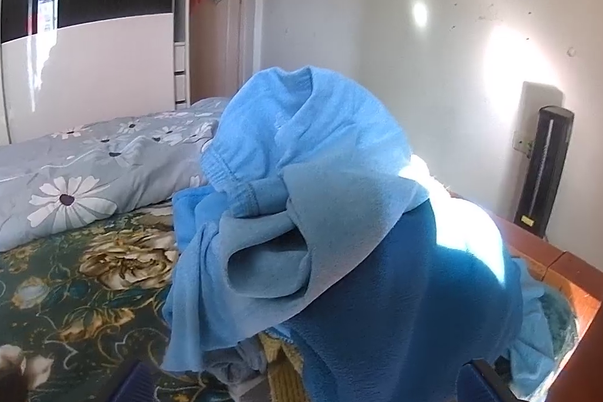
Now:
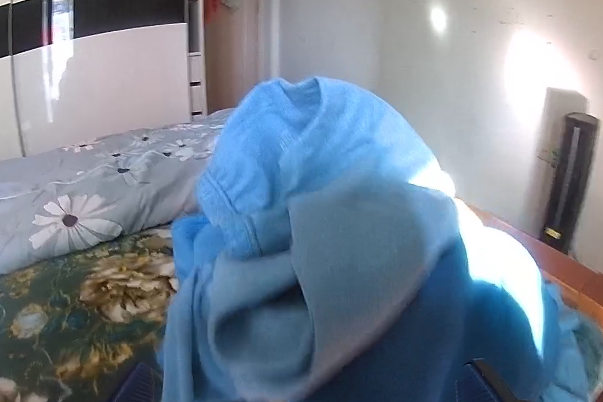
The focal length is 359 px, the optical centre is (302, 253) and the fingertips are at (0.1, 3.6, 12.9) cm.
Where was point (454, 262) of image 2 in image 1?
[423, 218]
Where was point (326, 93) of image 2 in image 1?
[317, 80]
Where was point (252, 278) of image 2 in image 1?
[255, 227]
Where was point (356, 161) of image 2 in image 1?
[340, 137]
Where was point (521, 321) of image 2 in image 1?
[484, 277]
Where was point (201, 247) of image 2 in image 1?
[204, 212]
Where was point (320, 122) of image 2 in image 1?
[310, 105]
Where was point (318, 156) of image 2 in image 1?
[308, 133]
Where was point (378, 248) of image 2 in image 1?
[360, 199]
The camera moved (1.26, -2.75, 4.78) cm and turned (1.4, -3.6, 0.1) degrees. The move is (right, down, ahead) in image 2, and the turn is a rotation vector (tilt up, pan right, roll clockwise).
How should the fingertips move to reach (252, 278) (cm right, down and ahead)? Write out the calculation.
Match in image 1: (255, 227)
Lens distortion: small
Corrected for the turn = (255, 227) rotated by (-1.4, 3.6, -0.1) degrees = (278, 236)
Parallax in y = 236 - 278 = -42 px
Pixels from centre = 236 - 253 = -17 px
Depth = (focal length * move down - pixels from centre * move ahead) / parallax = (359 * (-2.75) - (-17) * 4.78) / (-42) = (-987.25 - (-81.26)) / (-42) = -905.99 / (-42) = 21.6 cm
Right of the camera = (x - centre x) * depth / focal length = (252 - 302) * 21.6 / 359 = -3.0 cm
Down from the camera = (y - centre y) * depth / focal length = (278 - 253) * 21.6 / 359 = 1.5 cm
Offset = (right, down, depth) - fingertips = (-3.0, 1.5, 21.6) - (0.1, 3.6, 12.9) = (-3.1, -2.1, 8.7) cm
If I closed now, would that point be between the fingertips? no
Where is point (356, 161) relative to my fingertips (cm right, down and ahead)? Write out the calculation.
Match in image 1: (340, 137)
Lens distortion: too large to triangulate
Depth by eye: about 28.1 cm
Right of the camera: about 4.4 cm
Down from the camera: about -7.4 cm
Offset = (right, down, depth) - fingertips = (4.4, -7.4, 28.1) - (0.1, 3.6, 12.9) = (4.3, -11.0, 15.2) cm
If I closed now, would that point be between the fingertips? no
